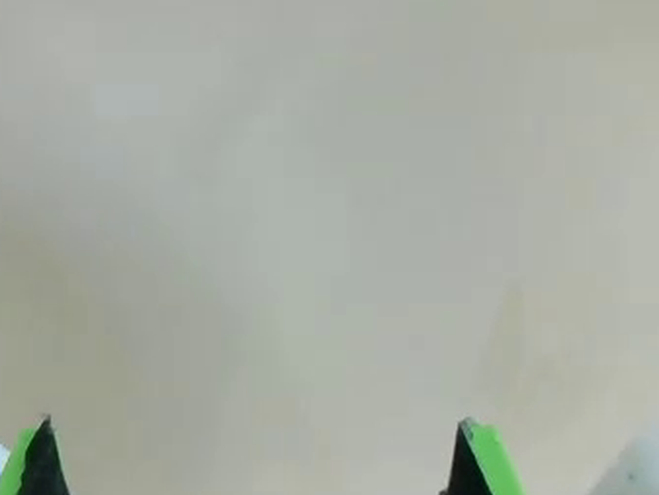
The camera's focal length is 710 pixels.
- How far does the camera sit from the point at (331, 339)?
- approximately 40.4 cm
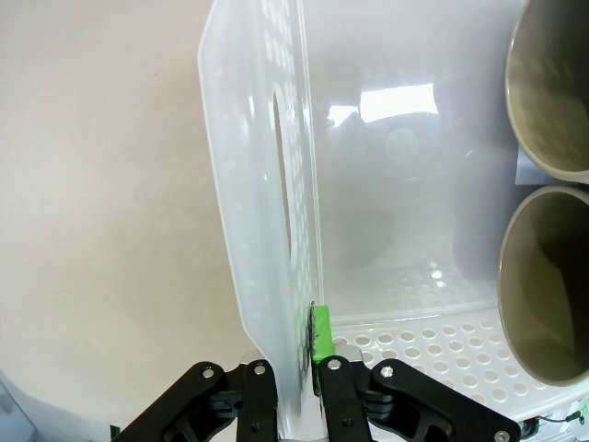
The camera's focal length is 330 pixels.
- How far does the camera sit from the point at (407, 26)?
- approximately 12.9 cm
